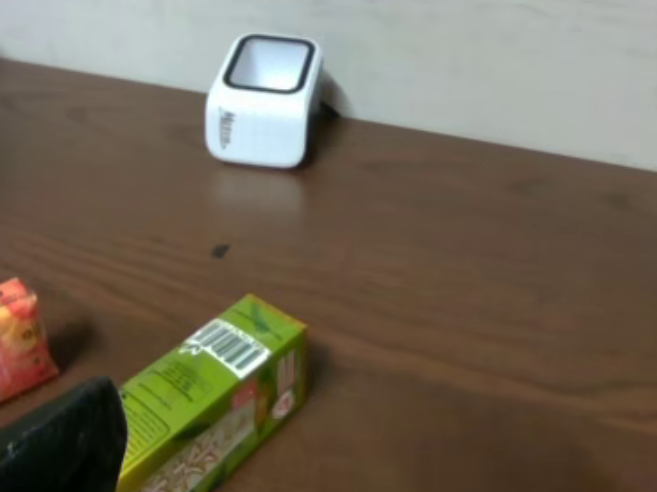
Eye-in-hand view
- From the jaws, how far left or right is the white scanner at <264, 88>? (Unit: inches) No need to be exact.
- Just about 5 in left.
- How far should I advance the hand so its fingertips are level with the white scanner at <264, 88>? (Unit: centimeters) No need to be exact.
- The white scanner at <264, 88> is 41 cm ahead.
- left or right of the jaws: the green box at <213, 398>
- Left, no doubt.
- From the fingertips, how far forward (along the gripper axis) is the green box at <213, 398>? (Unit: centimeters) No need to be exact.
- 10 cm more.
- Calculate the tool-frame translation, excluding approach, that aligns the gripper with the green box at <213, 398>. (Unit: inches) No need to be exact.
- Go 3 in left and 3 in down.
